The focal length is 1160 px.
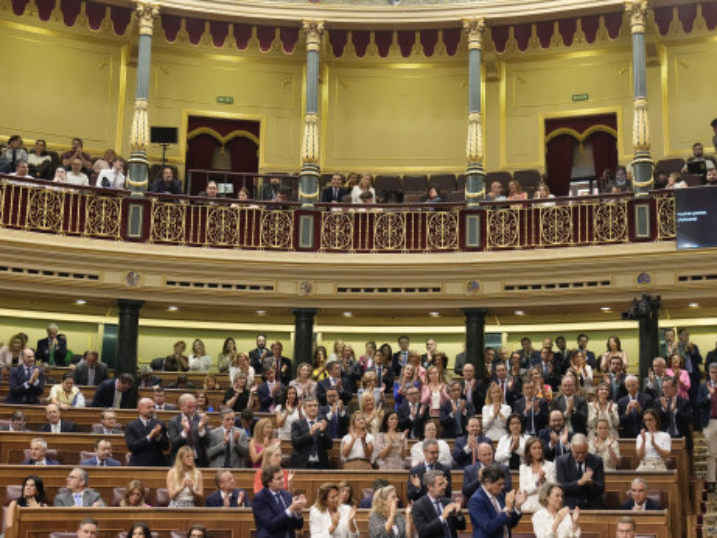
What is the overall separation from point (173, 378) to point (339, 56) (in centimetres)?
652

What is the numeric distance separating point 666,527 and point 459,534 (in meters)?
1.53

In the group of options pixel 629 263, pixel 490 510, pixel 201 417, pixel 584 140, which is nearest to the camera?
pixel 490 510

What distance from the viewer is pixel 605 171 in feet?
55.4

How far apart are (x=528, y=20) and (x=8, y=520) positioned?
38.3 ft

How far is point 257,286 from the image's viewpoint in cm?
1596

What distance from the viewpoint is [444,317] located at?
17.5 meters

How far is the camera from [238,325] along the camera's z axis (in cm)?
1778

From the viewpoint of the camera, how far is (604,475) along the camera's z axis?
920cm

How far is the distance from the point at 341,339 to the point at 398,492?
27.0ft

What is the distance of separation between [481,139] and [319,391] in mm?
5805

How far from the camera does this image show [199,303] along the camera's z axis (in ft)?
51.8

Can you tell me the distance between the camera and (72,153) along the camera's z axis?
1635 cm

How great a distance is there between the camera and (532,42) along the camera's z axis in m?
18.5

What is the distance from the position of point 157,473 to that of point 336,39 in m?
10.7

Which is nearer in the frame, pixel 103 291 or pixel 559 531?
pixel 559 531

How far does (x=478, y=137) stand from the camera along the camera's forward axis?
1655 centimetres

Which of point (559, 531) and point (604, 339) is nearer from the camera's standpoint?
point (559, 531)

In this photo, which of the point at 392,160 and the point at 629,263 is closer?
the point at 629,263

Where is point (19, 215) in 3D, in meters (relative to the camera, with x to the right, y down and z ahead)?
(-4.37, -0.69, 14.98)

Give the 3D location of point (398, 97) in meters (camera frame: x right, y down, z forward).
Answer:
(0.67, -2.85, 19.15)

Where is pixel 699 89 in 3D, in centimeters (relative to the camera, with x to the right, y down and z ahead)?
(527, -278, 1781)

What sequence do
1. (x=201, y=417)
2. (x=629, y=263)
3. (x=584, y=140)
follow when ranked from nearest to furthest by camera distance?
(x=201, y=417) < (x=629, y=263) < (x=584, y=140)
